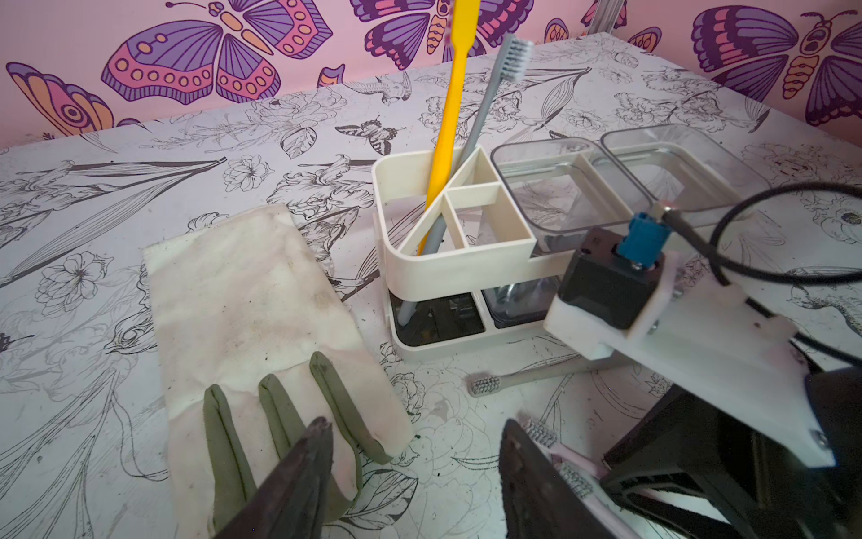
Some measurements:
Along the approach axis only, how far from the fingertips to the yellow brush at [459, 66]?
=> Around 120 millimeters forward.
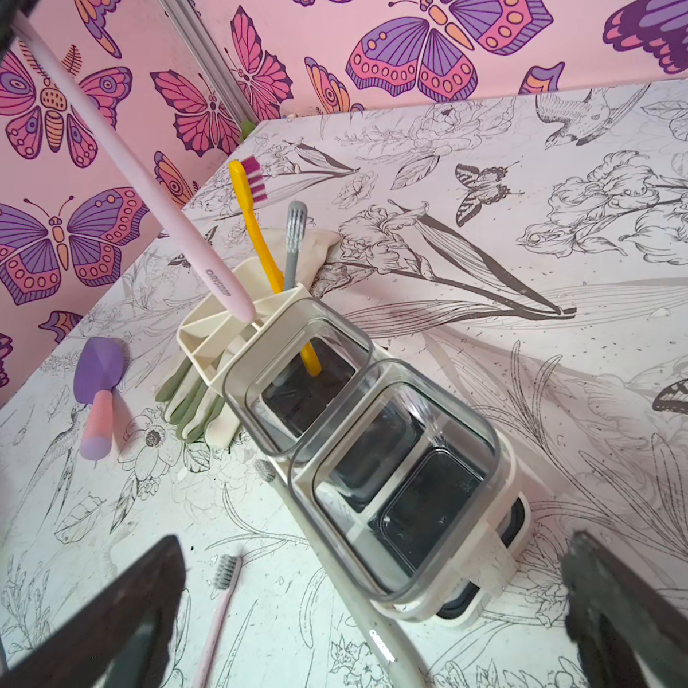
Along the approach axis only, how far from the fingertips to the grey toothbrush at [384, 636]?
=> Around 63 millimeters forward.
